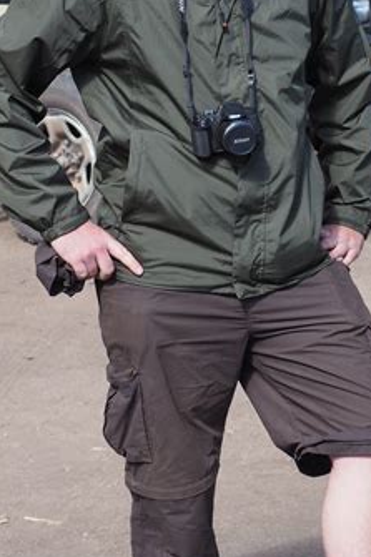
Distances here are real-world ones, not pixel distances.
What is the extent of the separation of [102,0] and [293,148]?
1.59 ft

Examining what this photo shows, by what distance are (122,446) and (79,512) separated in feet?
5.39

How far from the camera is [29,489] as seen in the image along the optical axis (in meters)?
5.97

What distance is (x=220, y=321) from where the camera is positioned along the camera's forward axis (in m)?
4.11

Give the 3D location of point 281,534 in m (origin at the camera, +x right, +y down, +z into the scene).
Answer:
(0.27, 0.71, 5.56)

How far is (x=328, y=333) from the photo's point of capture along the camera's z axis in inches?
162

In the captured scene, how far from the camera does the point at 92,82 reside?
13.6 feet

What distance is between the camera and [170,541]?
4176 millimetres

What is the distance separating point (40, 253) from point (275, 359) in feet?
1.76

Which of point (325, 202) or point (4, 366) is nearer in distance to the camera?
point (325, 202)

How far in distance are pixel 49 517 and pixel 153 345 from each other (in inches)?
68.8

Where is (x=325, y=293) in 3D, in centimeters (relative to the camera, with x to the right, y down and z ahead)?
(29, 3, 415)

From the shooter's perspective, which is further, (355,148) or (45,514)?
(45,514)

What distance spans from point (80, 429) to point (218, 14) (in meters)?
2.78

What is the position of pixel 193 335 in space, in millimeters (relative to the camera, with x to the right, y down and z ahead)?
(17, 115, 4095)

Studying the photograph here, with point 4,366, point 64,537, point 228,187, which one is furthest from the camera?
point 4,366

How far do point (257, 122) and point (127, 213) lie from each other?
13.1 inches

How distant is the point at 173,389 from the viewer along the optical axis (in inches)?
162

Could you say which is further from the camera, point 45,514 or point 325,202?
point 45,514

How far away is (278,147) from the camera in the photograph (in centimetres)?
404

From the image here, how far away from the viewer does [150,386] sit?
412cm

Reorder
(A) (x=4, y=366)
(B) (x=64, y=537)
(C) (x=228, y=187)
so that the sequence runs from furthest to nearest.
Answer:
1. (A) (x=4, y=366)
2. (B) (x=64, y=537)
3. (C) (x=228, y=187)

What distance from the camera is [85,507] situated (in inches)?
229
